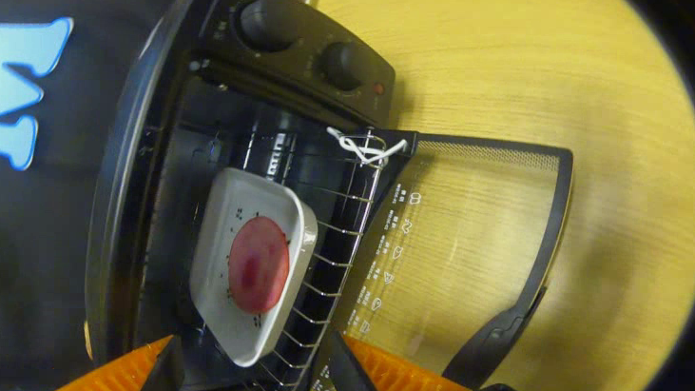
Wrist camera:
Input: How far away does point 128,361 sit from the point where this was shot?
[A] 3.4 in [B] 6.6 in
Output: [A] 3.4 in
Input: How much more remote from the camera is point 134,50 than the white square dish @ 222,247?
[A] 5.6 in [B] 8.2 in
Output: [B] 8.2 in
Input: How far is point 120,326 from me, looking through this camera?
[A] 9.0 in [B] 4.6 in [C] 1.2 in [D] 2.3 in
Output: [B] 4.6 in
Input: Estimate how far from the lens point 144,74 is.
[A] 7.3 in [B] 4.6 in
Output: [B] 4.6 in
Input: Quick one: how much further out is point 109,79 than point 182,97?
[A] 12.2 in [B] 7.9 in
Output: [A] 12.2 in
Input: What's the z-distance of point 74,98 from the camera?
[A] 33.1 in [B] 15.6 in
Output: [B] 15.6 in
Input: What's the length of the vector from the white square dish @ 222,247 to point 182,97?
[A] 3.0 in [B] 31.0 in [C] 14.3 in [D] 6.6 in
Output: [D] 6.6 in
